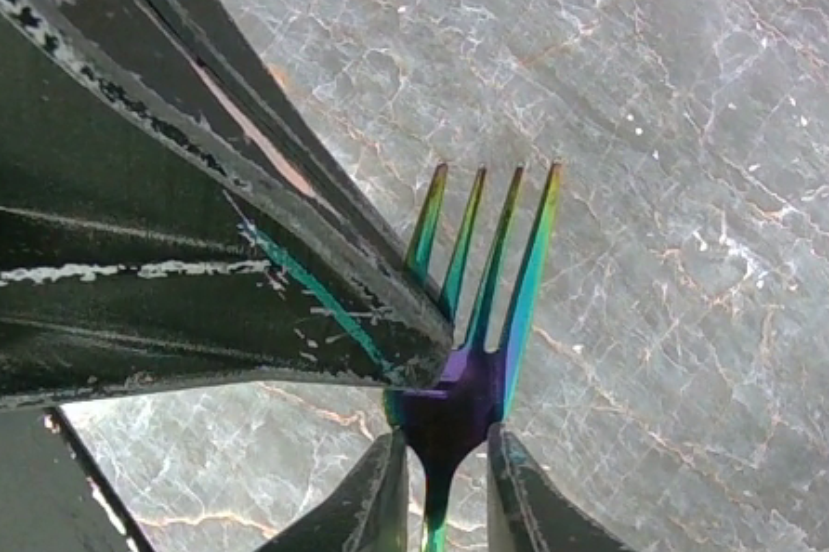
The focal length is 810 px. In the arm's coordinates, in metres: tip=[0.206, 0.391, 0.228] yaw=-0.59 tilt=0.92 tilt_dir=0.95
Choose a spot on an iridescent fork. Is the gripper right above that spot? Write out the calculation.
Iridescent fork: at (445, 415)
Going straight down, the gripper lands at: (446, 448)
Offset right in the picture ≈ -0.001 m
Offset up in the picture ≈ 0.007 m
Picture right, in the arm's axes = (cos(yaw), sin(yaw)) = (cos(-0.59), sin(-0.59)) = (0.831, -0.556)
Picture up, in the arm's axes = (-sin(yaw), cos(yaw)) = (0.556, 0.831)
Move = offset right * picture right + offset up * picture up = -0.001 * (0.831, -0.556) + 0.007 * (0.556, 0.831) = (0.003, 0.006) m
Target = tip + move = (0.206, 0.391) + (0.003, 0.006) = (0.209, 0.397) m
Distance to move = sqrt(0.003^2 + 0.006^2) = 0.007 m
Lined up (within 0.02 m)? 0.007 < 0.02, so yes
